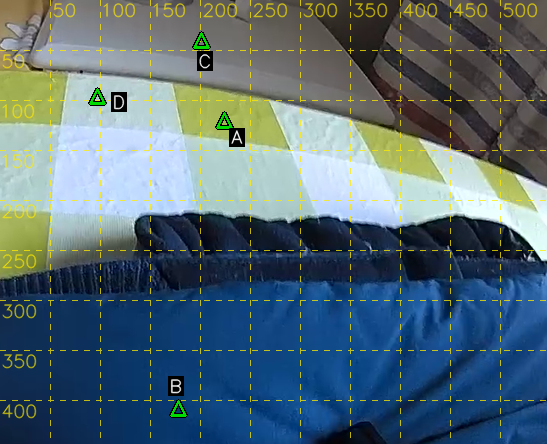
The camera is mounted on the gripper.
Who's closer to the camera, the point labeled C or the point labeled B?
the point labeled B

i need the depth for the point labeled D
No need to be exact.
221mm

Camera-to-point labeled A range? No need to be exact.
240mm

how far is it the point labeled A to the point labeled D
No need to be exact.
65mm

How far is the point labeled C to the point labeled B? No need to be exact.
634mm

